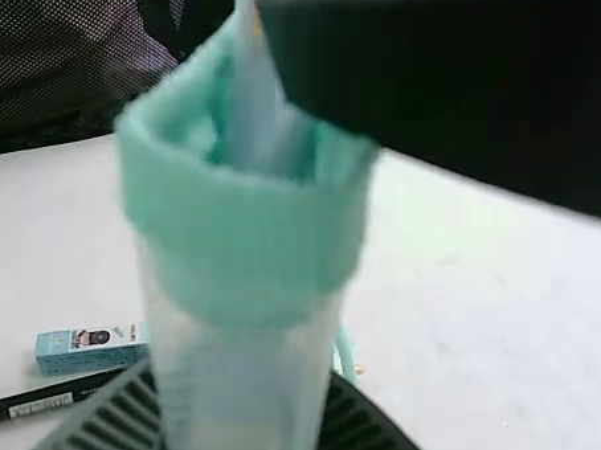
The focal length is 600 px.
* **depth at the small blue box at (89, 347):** 12 in
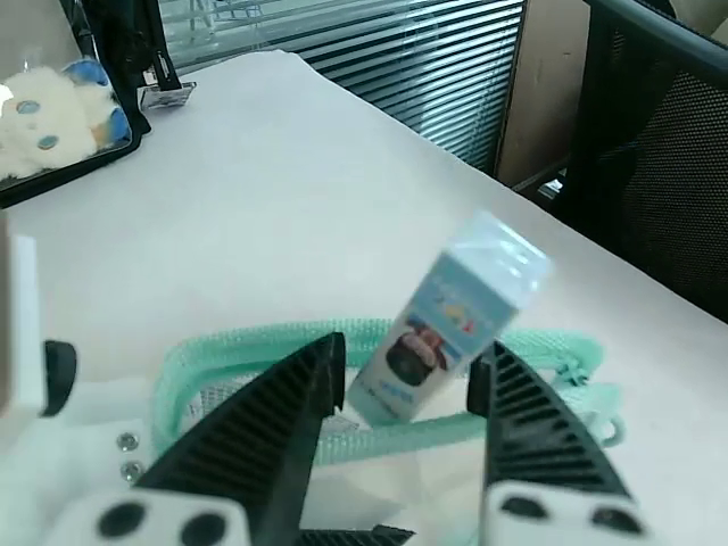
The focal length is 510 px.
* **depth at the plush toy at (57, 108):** 18 in
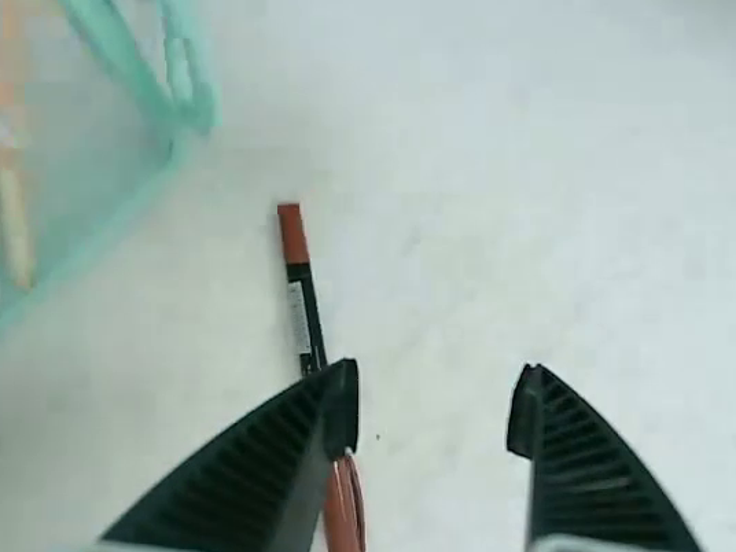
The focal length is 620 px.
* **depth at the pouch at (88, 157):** 10 in
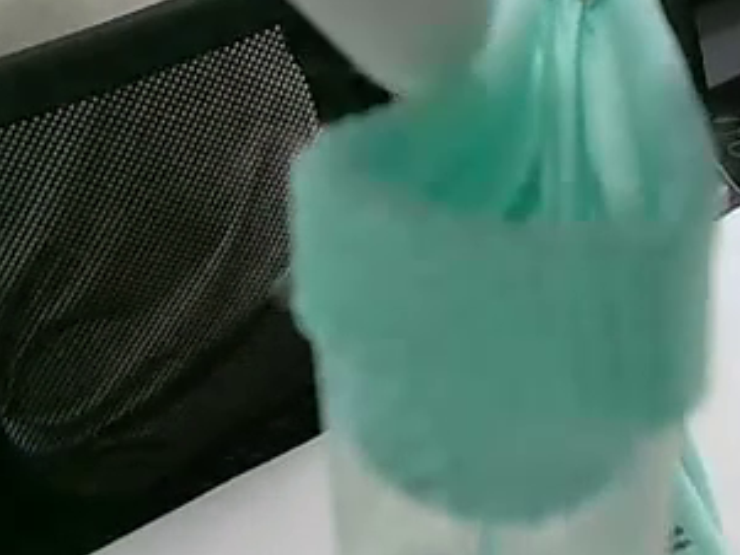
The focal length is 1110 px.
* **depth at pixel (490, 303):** 3 in
